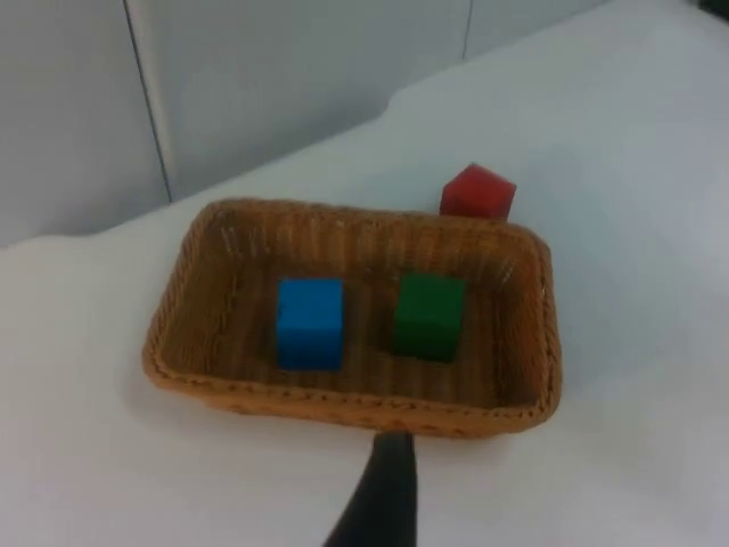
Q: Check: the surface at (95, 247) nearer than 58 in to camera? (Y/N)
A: Y
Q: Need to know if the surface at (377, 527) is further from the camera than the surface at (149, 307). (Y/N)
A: N
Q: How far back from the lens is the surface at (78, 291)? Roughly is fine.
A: About 24 in.
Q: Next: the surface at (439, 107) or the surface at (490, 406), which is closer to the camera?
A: Pretty sure it's the surface at (490, 406).
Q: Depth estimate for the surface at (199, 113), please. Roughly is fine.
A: Roughly 26 in from the viewpoint.
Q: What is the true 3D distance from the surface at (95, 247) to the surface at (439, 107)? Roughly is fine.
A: It comes to 16 in.
